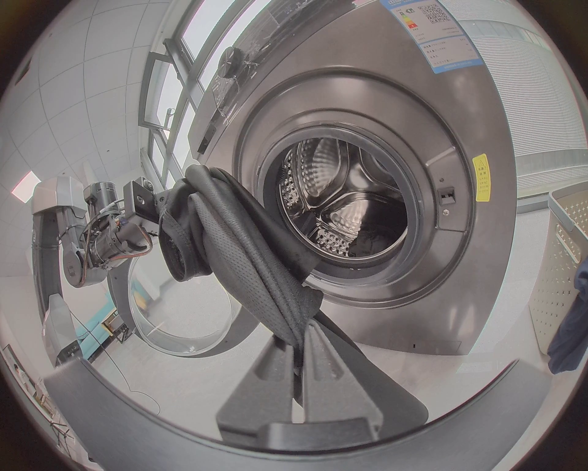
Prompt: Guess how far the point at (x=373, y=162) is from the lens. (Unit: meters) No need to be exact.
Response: About 0.41 m.

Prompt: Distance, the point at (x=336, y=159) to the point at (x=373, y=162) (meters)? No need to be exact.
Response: About 0.12 m.

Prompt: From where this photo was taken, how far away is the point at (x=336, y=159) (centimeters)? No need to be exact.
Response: About 47 cm.

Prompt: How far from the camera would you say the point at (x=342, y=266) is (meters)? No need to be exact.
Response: About 0.39 m.

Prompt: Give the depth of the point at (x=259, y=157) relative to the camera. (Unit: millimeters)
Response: About 282 mm.

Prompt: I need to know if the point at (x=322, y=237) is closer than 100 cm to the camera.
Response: Yep.

